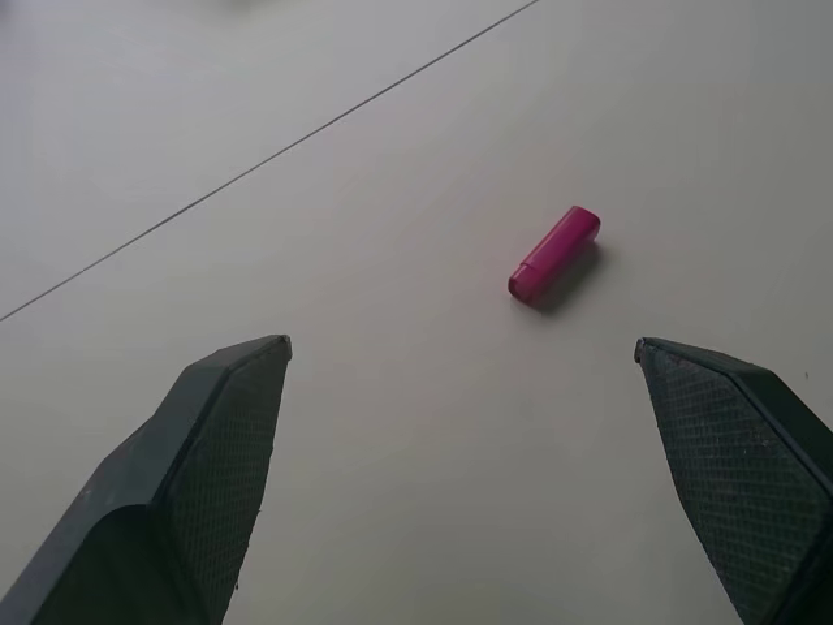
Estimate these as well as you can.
**Question:** Along the viewing direction, how far away is the cap at (555, 255), in meters? Just the number.
**Answer:** 0.151

**Question:** Tell me how wide the cap at (555, 255) is. In meters, please. Just the number.
**Answer:** 0.011

**Question:** Measure the cap at (555, 255) for me, longest side. In meters, please. Just the number.
**Answer:** 0.035

